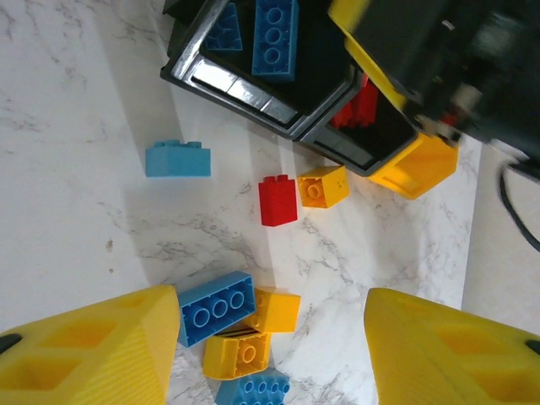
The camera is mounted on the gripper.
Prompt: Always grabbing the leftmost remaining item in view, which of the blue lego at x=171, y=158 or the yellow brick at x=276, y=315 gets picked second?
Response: The yellow brick

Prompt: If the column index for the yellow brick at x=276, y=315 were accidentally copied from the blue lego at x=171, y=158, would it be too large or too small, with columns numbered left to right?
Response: Too small

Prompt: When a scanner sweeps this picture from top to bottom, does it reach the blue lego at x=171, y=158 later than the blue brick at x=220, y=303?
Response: No

